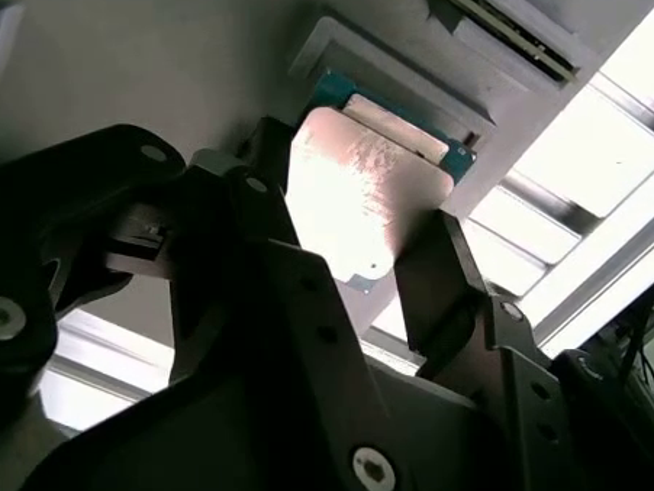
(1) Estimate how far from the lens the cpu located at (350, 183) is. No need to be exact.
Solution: Roughly 15 centimeters
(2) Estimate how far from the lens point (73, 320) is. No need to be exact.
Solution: Roughly 22 centimeters
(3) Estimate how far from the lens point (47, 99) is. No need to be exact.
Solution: Roughly 16 centimeters
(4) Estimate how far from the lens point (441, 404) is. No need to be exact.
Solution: Roughly 9 centimeters
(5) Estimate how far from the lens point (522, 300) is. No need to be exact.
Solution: Roughly 22 centimeters
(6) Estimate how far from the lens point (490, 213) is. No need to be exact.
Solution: Roughly 19 centimeters
